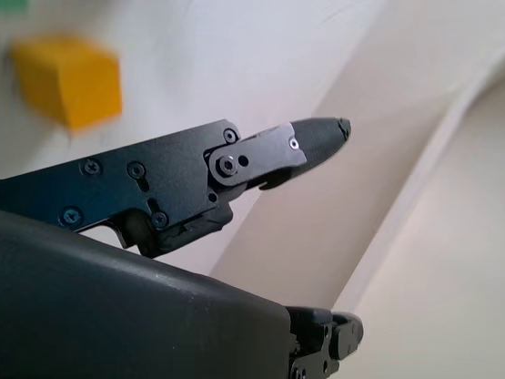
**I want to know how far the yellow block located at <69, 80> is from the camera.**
Somewhere near 22.4 cm.

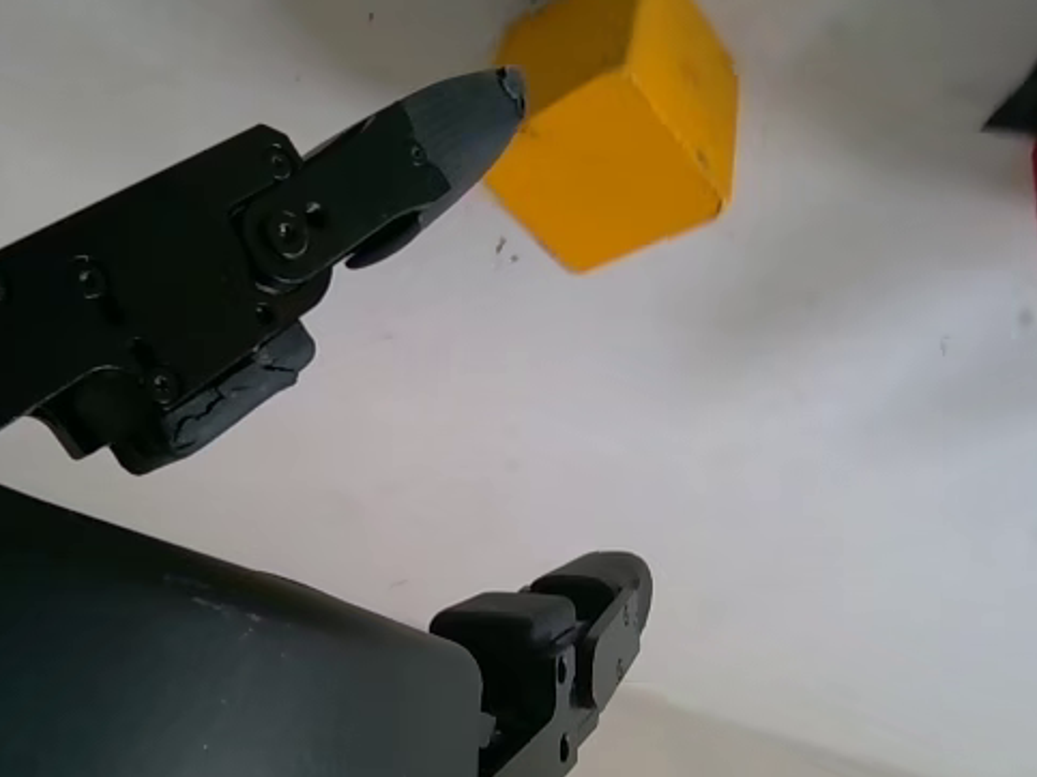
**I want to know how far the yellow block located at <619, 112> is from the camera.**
Somewhere near 18.1 cm.

